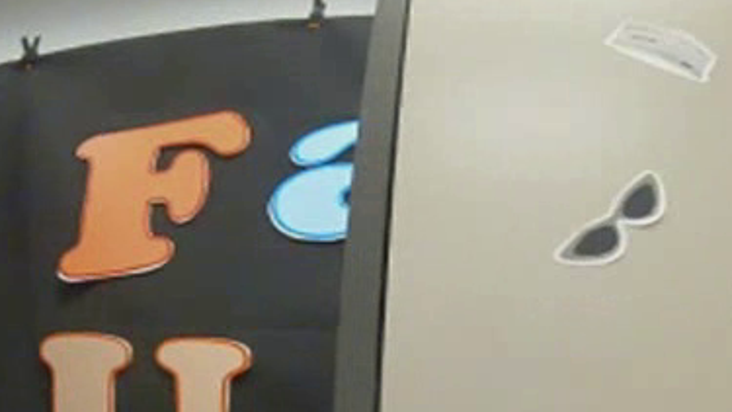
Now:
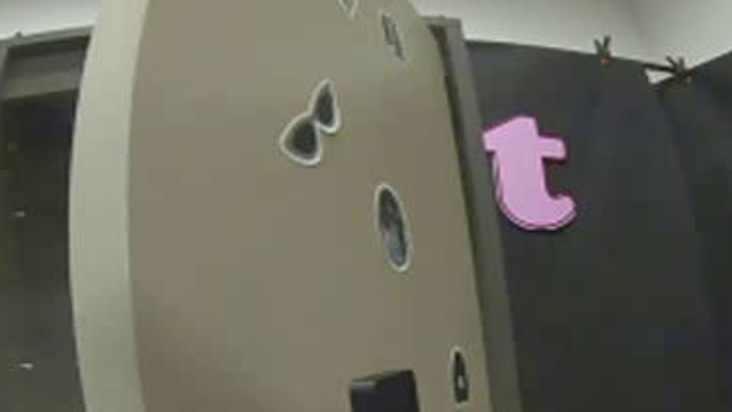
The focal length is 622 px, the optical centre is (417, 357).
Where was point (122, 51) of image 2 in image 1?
moved
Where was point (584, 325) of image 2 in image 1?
out of view
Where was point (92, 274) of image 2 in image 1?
moved
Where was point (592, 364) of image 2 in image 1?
out of view
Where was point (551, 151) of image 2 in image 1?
out of view
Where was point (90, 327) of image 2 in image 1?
moved
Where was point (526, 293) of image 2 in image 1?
out of view
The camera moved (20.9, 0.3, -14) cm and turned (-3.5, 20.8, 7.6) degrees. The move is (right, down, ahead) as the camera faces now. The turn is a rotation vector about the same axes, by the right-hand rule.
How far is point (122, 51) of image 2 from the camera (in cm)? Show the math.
Same point in image 1: it moved, so can't triangulate
Estimated depth ≈ 9.6 cm
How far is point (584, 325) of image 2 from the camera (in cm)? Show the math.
Same point in image 1: out of view, so can't triangulate
Estimated depth ≈ 119.0 cm
